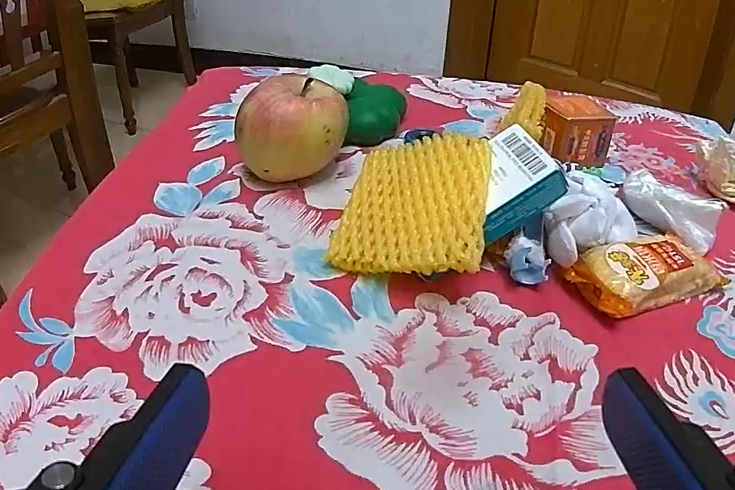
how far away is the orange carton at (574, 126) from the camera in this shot 33.9 cm
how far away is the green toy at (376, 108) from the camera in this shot 37.4 cm
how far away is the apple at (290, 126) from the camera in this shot 28.7 cm
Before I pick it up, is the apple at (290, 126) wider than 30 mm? yes
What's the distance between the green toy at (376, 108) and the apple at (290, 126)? 10.3 cm
